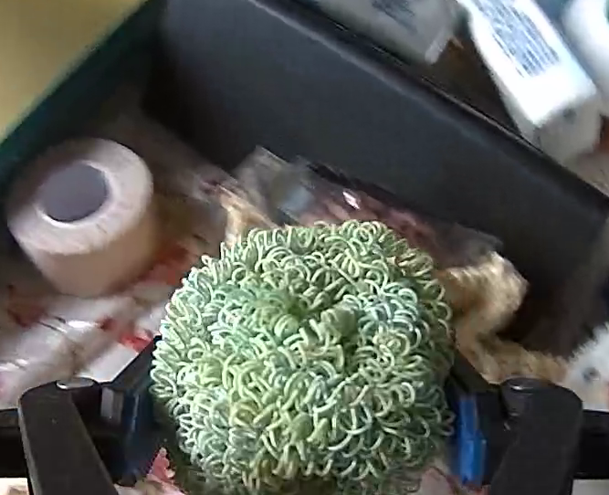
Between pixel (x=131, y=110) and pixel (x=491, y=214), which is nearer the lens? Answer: Pixel (x=491, y=214)
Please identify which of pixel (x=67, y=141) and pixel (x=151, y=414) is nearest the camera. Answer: Pixel (x=151, y=414)
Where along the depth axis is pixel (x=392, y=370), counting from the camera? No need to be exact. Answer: 0.11 meters
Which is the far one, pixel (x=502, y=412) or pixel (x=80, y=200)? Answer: Pixel (x=80, y=200)
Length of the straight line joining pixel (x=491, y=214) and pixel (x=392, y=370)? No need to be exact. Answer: 0.10 meters
